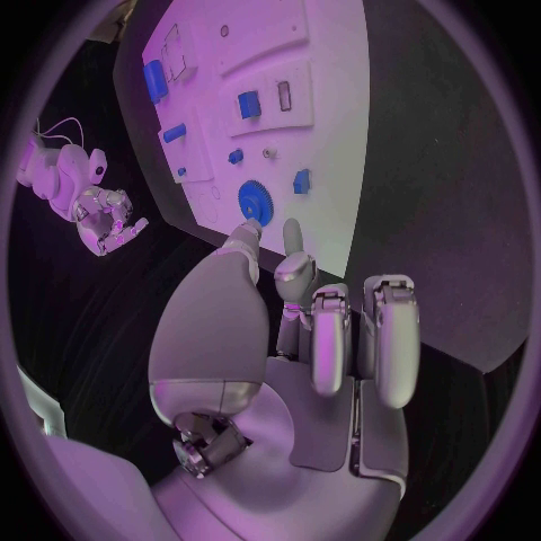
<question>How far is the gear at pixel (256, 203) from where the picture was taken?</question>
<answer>20.4 centimeters</answer>
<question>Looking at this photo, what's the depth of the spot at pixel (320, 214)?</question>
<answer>18.2 centimeters</answer>
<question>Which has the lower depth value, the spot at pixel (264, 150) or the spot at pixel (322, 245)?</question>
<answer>the spot at pixel (264, 150)</answer>
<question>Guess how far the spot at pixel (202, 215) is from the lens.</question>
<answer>34.8 centimeters</answer>
